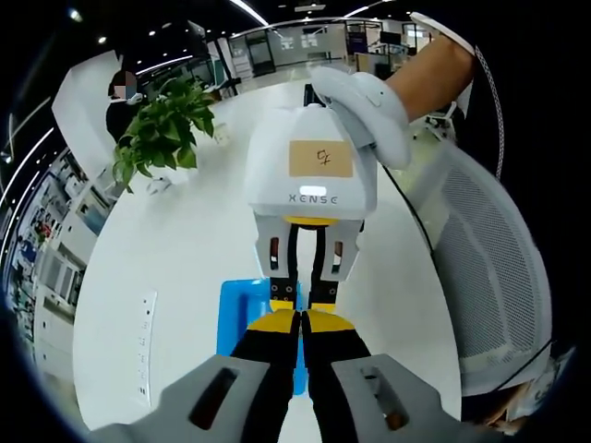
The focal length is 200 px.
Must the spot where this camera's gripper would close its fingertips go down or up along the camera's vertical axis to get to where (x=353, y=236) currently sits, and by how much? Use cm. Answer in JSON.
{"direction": "up", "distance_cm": 4.8}

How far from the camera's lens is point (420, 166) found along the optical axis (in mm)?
1485

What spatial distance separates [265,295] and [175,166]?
43.6cm

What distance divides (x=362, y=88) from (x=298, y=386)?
278 mm

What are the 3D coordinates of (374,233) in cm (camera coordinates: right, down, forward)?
(14.0, 2.0, 34.5)

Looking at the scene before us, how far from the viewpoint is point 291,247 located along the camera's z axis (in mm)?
157

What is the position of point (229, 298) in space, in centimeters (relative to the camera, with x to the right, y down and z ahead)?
(-11.0, 12.0, 27.7)

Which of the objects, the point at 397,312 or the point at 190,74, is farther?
the point at 190,74

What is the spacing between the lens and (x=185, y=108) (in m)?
0.414

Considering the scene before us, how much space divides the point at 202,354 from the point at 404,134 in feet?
1.264

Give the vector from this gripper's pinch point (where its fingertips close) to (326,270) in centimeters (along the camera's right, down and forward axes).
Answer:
(1.8, -2.0, 3.6)

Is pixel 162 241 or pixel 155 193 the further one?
pixel 155 193

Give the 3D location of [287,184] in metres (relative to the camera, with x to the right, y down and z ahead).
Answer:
(-0.005, -0.015, 0.075)

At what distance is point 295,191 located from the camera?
7.5 centimetres

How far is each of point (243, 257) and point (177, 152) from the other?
0.373 meters

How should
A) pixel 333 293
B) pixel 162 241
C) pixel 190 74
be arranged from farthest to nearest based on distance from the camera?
pixel 190 74 > pixel 162 241 > pixel 333 293

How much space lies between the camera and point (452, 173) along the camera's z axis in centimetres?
27.2

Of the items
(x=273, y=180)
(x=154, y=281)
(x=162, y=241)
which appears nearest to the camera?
(x=273, y=180)

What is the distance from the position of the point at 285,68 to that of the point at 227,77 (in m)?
4.711

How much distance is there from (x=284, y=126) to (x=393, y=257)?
0.997 ft

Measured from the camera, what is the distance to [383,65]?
328.2 centimetres

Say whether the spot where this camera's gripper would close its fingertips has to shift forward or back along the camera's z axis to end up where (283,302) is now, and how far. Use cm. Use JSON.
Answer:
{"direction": "forward", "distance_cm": 4.1}

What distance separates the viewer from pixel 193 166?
49.4 centimetres

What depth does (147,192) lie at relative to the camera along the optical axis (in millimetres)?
621

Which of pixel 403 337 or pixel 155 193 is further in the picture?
pixel 155 193

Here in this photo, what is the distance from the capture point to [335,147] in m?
0.073

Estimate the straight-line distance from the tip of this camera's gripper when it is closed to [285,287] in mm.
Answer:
43
